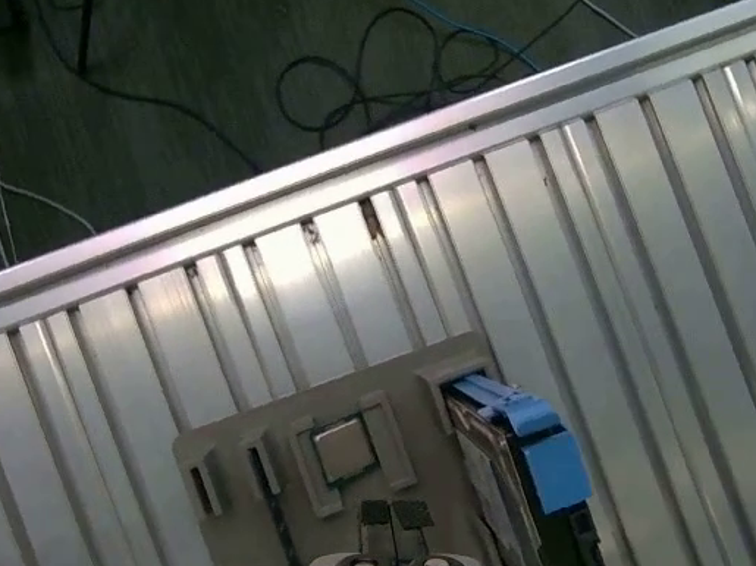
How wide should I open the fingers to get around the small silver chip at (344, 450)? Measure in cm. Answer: 3.1 cm.
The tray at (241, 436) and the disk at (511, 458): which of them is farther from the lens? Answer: The tray.
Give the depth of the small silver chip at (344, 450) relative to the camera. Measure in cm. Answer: 35.7 cm.
